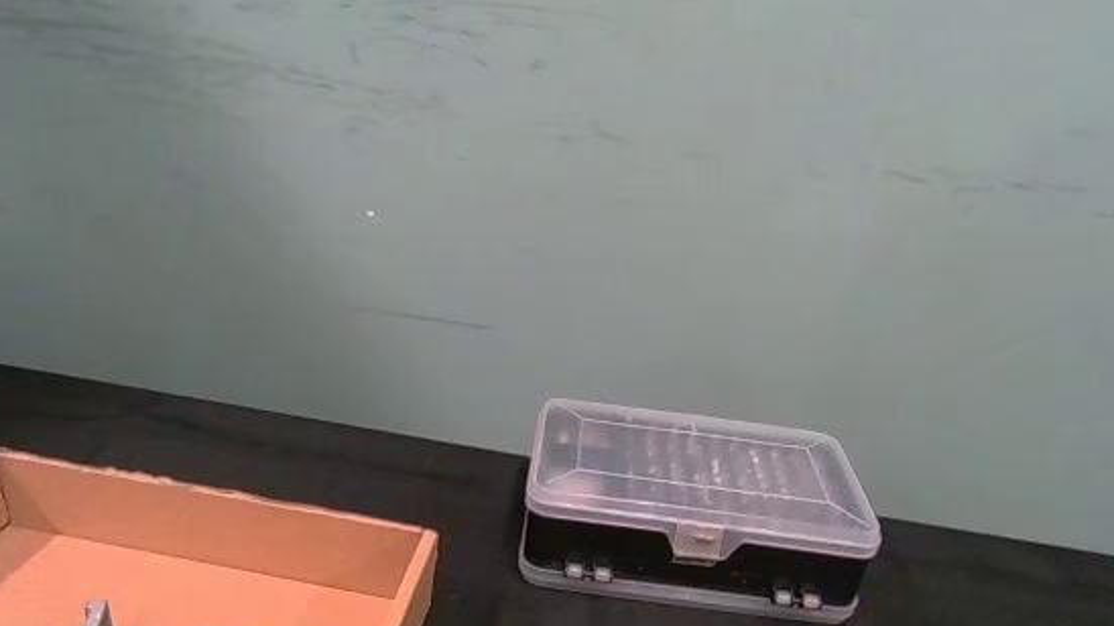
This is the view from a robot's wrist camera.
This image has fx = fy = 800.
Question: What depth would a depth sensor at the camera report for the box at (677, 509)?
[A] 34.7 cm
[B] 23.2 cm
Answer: A

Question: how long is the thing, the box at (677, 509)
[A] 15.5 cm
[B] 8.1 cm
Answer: A

